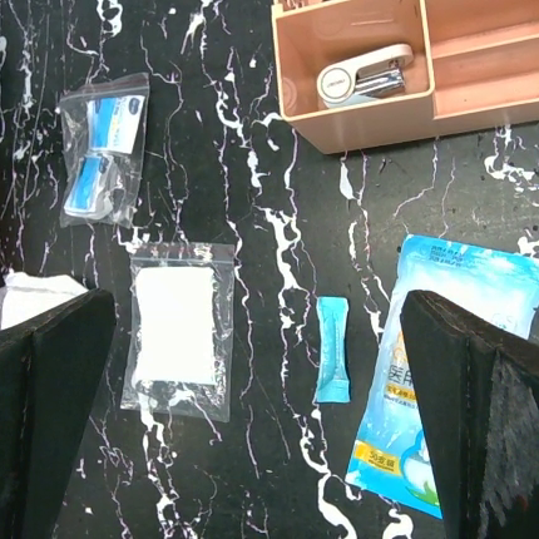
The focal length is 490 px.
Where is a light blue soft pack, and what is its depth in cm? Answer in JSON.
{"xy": [331, 307], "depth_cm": 34.9}
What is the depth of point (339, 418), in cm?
34.8
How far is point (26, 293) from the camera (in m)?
0.422
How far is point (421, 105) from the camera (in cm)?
27.1
